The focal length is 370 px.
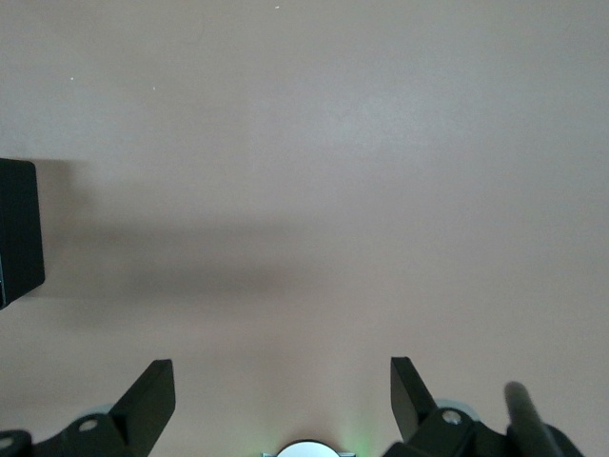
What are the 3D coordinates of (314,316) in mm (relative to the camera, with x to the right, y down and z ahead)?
(14, 160, 680)

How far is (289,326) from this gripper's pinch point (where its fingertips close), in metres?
0.535

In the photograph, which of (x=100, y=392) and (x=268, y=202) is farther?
(x=100, y=392)

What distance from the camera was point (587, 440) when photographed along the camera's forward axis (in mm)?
717

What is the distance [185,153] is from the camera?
62.9 centimetres

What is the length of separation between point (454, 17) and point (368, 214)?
0.342 m

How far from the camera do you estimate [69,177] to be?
2.102 ft

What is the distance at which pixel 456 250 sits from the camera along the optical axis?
2.138 feet

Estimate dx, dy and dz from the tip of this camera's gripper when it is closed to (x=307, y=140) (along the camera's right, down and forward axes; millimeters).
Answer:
(12, -211, 458)

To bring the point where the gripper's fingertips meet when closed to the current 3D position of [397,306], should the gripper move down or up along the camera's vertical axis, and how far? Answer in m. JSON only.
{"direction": "down", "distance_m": 0.079}

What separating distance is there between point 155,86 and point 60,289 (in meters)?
0.414

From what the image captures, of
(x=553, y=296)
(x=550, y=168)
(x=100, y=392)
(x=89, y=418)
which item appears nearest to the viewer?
(x=89, y=418)

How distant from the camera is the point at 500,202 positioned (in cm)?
63.4

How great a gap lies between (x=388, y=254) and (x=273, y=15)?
1.446 feet

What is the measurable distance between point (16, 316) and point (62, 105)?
1.334 feet

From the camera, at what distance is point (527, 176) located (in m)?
0.625

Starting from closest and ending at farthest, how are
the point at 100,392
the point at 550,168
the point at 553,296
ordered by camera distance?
1. the point at 550,168
2. the point at 553,296
3. the point at 100,392

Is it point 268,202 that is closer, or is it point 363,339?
point 268,202

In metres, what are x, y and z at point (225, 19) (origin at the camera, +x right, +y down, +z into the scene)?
(-0.132, -0.339, 0.588)

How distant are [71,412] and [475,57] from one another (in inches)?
39.10

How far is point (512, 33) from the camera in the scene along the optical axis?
584 millimetres

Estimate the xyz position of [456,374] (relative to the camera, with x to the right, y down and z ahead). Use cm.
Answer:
(28.4, 27.5, 69.6)

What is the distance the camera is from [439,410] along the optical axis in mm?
109

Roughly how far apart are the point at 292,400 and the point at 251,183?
425 millimetres

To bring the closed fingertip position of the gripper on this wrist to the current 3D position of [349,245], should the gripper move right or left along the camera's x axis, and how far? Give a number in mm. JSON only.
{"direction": "right", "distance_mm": 87}

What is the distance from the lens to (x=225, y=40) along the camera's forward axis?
0.594 m

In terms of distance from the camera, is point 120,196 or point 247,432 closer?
point 120,196
